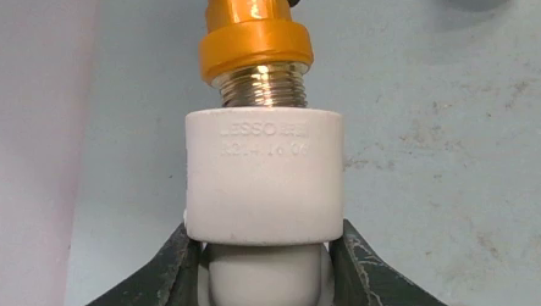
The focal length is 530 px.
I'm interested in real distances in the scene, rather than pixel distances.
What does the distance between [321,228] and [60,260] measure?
2.266 feet

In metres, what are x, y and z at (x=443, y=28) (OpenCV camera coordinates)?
(0.119, -0.085, 0.357)

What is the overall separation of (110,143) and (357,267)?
0.602 m

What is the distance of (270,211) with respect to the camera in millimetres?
110

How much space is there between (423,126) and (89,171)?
18.91 inches

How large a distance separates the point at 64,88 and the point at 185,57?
0.237 meters

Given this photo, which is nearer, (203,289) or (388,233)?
(203,289)

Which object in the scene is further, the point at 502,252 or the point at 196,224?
the point at 502,252

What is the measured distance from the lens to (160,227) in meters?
0.567

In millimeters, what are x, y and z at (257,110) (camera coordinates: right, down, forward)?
(-3, -9, 111)

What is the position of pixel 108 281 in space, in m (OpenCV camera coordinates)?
(-0.196, 0.156, 0.635)

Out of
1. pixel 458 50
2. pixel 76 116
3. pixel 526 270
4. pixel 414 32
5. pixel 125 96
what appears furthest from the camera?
pixel 76 116

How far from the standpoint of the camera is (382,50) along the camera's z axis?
0.391 meters

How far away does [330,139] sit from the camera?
0.116 meters

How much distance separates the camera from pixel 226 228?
0.365ft

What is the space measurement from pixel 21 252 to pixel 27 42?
0.273 m

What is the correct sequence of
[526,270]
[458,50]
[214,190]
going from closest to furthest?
1. [214,190]
2. [526,270]
3. [458,50]

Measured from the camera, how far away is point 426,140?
0.358 metres

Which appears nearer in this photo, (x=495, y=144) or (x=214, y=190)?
(x=214, y=190)

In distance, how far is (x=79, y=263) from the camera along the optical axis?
68.9cm

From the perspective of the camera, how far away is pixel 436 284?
34.2 centimetres

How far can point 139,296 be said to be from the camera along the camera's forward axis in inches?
3.51

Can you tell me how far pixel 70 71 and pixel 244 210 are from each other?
67.4cm
